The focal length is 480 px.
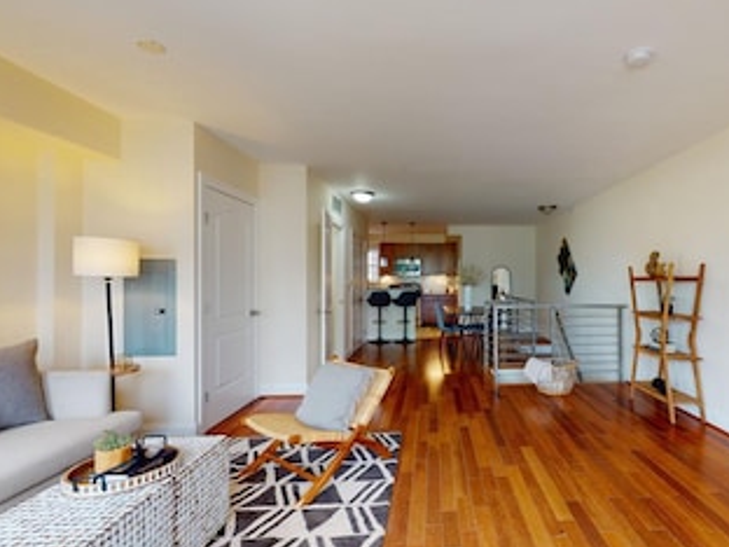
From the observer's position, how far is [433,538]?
7.38ft

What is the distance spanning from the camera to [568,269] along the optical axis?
756 cm

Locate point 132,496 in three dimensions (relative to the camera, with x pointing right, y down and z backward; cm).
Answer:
(-83, 85, -204)

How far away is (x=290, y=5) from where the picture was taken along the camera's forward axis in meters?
2.25

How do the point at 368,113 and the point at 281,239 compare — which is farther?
the point at 281,239

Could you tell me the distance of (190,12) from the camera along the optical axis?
7.92 ft

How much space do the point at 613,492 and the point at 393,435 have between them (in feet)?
5.63

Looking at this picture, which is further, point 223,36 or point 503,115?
point 503,115

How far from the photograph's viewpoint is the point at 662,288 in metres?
4.11

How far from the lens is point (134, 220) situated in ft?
13.7

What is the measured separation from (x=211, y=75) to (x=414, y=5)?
4.83ft

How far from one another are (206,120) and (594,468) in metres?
3.78

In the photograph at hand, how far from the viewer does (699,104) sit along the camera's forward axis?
288 cm

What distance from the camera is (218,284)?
4.57m

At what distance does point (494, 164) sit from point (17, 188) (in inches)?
150

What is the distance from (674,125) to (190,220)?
12.7 ft

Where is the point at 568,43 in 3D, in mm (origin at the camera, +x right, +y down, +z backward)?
(1068, -1173, -2276)

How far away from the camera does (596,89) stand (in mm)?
2791

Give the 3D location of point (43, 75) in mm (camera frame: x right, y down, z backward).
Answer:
(-1845, -1195, -3418)

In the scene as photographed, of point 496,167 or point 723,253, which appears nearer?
point 723,253

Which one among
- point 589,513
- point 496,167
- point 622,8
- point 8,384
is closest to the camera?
point 622,8

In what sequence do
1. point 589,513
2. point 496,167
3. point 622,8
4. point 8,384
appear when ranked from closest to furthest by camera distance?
point 622,8 → point 589,513 → point 8,384 → point 496,167

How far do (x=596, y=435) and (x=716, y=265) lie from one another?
68.8 inches
